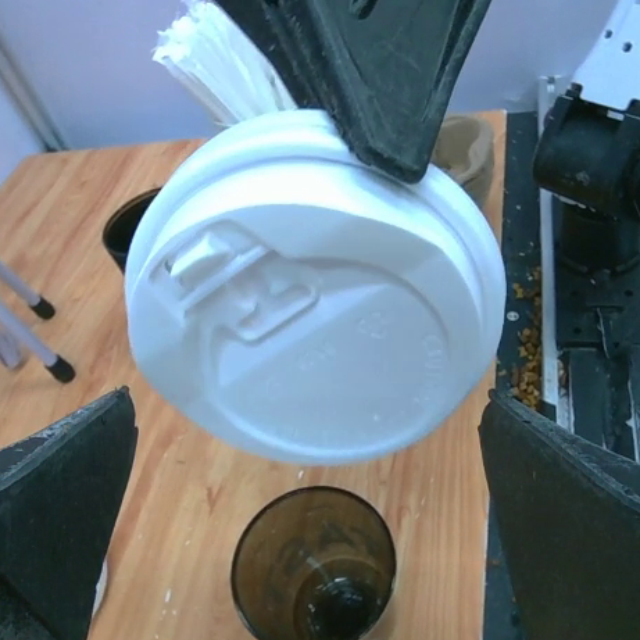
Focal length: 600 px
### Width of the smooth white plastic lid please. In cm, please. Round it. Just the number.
8

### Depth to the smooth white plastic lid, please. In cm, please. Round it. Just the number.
12

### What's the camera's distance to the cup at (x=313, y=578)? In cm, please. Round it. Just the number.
39

